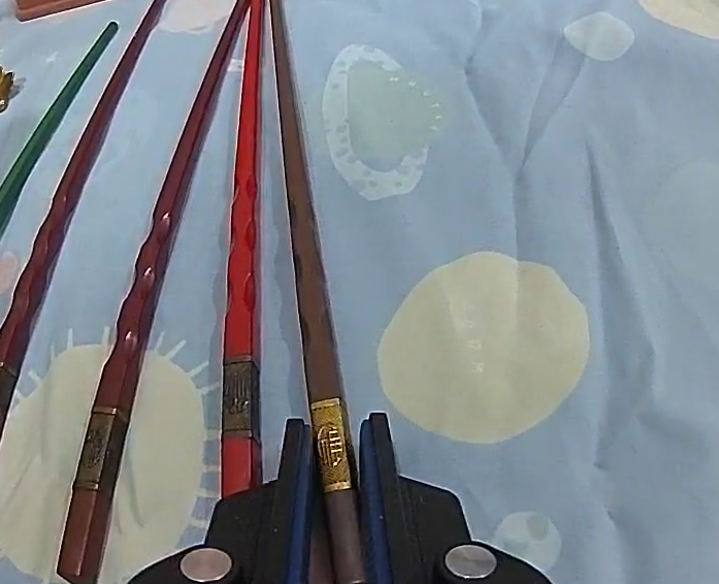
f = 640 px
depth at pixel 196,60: 0.222 metres
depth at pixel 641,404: 0.121 metres
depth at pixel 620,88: 0.175 metres
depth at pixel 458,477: 0.120 metres
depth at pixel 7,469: 0.132 metres
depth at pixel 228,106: 0.201 metres
